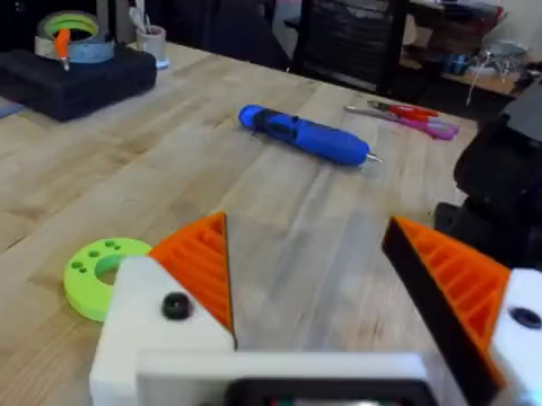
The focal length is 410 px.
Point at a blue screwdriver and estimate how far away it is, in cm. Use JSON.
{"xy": [305, 133], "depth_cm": 60.6}
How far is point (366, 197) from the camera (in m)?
0.545
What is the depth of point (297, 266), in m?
0.421
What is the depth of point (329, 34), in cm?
169.5
